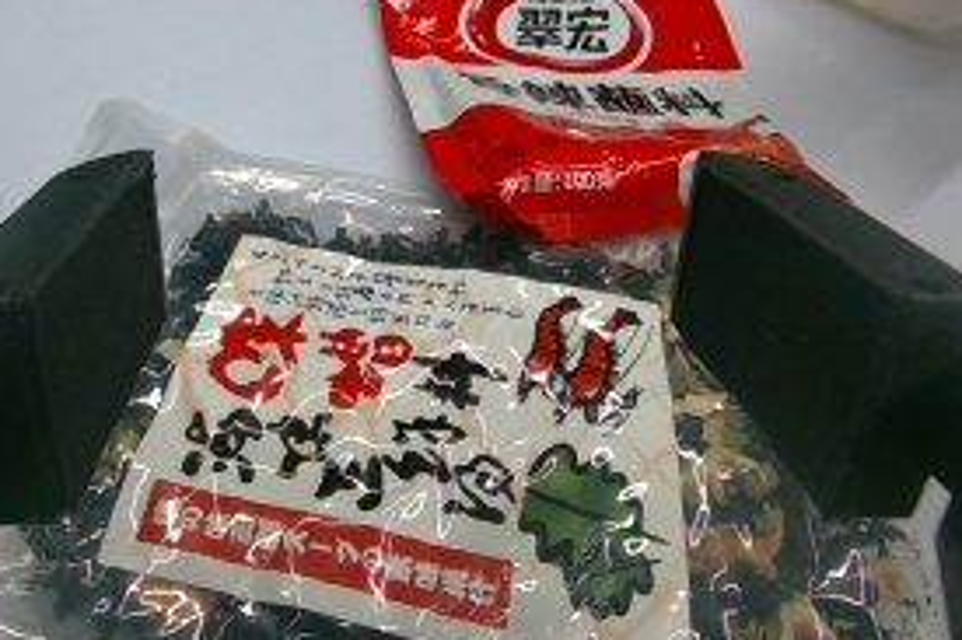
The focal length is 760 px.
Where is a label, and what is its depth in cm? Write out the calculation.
Location: (404, 473)
Opposite edges: (157, 408), (678, 495)
Size in pixels = √((678 - 157)² + (495 - 408)²) = 528 px
Real size ≈ 12.0 cm
Distance from the camera = focal length · real size / size in pixels = 760 · 12.0 / 528 = 17.3 cm
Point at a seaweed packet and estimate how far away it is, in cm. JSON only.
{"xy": [557, 36], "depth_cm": 33.7}
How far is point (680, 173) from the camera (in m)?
0.238
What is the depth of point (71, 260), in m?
0.079
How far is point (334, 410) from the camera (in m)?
0.180
